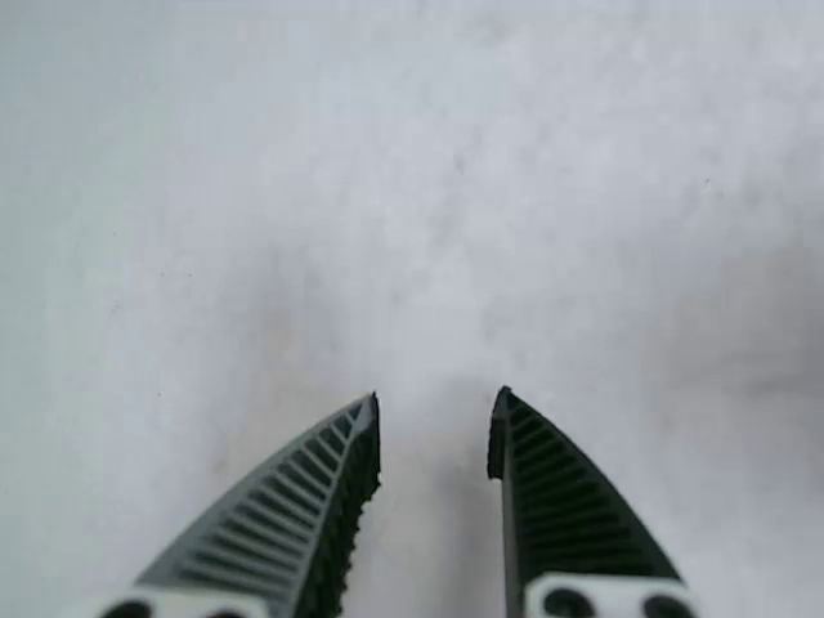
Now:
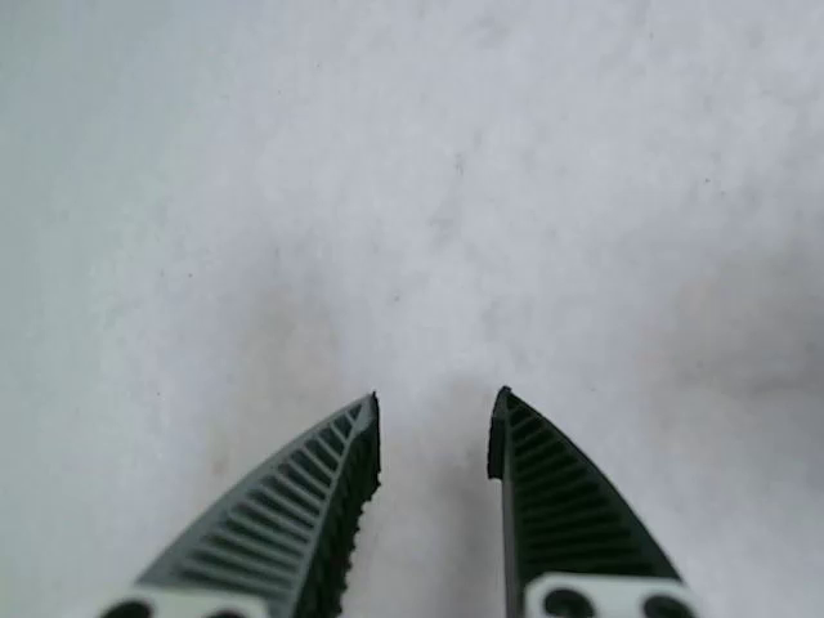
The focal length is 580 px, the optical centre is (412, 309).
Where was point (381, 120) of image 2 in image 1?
[380, 120]
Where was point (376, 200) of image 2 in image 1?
[376, 200]
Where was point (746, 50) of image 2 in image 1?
[745, 51]
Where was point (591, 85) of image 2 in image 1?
[590, 86]
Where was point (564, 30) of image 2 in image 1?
[563, 30]
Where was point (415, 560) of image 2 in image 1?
[415, 560]
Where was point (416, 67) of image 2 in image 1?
[415, 67]
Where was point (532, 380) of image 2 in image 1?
[531, 381]
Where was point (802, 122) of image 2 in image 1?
[801, 124]
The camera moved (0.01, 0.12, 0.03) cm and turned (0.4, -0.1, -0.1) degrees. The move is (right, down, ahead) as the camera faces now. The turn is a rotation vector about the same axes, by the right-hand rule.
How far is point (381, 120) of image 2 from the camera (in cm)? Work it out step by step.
Same point in image 1: (380, 120)
Lens distortion: small
Without the rotation = (380, 120) rotated by (-0.4, 0.1, 0.1) degrees = (381, 124)
Shift in y = 124 − 120 = 4 px, too small to triangulate
Depth by eye ≈ 17.0 cm
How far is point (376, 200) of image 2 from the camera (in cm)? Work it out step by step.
Same point in image 1: (376, 200)
Lens distortion: small
Without the rotation = (376, 200) rotated by (-0.4, 0.1, 0.1) degrees = (377, 204)
Shift in y = 204 − 200 = 4 px, too small to triangulate
Depth by eye ≈ 16.4 cm
